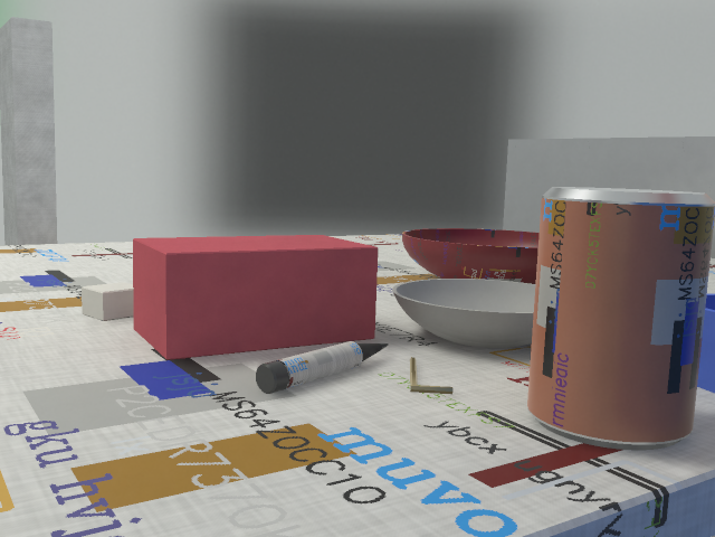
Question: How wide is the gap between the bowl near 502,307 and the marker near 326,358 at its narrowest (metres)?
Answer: ~0.04 m

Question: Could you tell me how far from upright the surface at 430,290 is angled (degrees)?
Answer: ~33 degrees

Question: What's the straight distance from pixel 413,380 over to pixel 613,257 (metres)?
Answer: ~0.13 m

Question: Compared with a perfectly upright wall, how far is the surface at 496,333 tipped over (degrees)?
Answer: ~47 degrees

